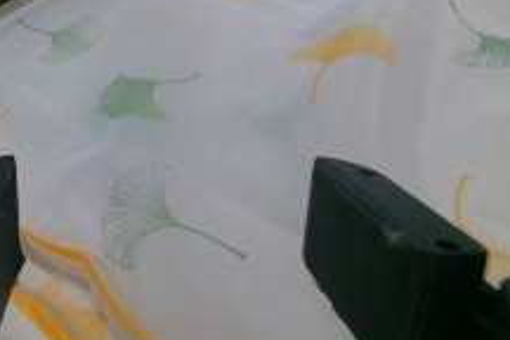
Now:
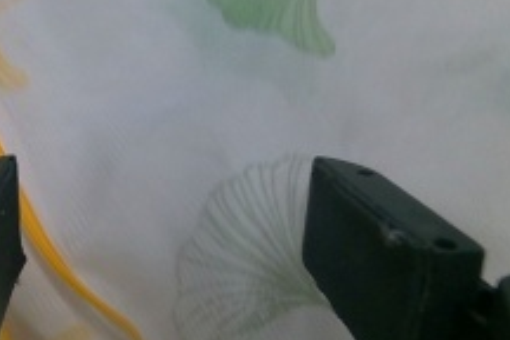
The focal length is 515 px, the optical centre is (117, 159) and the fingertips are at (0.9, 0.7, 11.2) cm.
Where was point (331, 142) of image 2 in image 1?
[175, 158]
